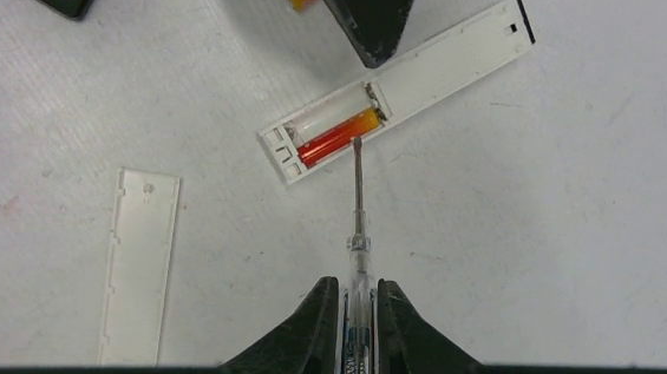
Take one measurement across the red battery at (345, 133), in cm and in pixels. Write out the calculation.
Actual size ≈ 4.5 cm
Edges: (301, 160), (379, 114)
Size in the image = sqrt((379 - 301)^2 + (160 - 114)^2) = 91 px
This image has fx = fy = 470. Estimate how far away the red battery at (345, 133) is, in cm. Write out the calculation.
Depth = focal length * actual size / size in the image = 470 * 4.5 / 91 = 23.2 cm
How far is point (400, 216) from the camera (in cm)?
27.0
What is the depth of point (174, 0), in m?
0.214
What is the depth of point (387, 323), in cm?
10.3
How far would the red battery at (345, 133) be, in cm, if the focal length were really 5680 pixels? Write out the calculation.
Depth = focal length * actual size / size in the image = 5680 * 4.5 / 91 = 280.9 cm
